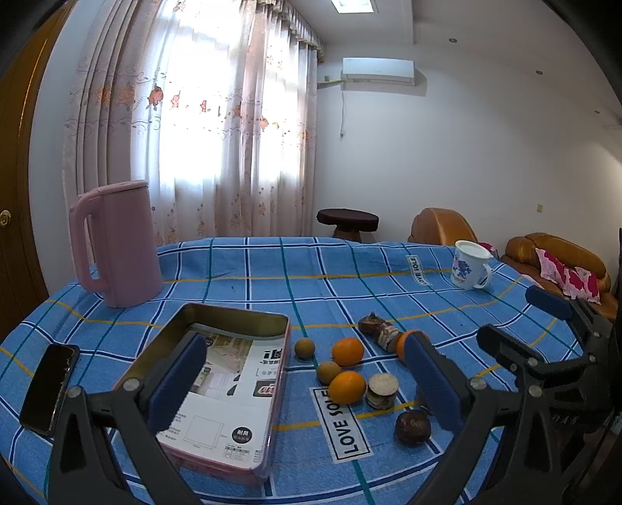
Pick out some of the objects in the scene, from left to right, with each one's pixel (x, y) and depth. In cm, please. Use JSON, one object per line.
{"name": "pink plastic pitcher", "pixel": [123, 242], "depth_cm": 31.2}
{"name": "rectangular metal tray", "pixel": [257, 325], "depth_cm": 30.1}
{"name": "small brown-green fruit", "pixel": [304, 348], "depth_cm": 27.8}
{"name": "small brown-green fruit", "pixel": [327, 371], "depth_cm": 24.1}
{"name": "orange fruit", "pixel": [347, 351], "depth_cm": 26.5}
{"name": "orange fruit", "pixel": [348, 387], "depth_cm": 21.1}
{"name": "dark round stool", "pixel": [349, 223], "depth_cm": 214.7}
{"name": "beige cylindrical food piece", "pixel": [382, 389], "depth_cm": 20.4}
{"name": "beige cylindrical food piece", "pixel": [388, 335], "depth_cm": 28.7}
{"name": "dark brown round chestnut", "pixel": [413, 427], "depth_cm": 16.2}
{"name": "brown leather sofa", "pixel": [433, 226], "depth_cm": 143.9}
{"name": "white floral mug", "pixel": [471, 269], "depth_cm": 45.3}

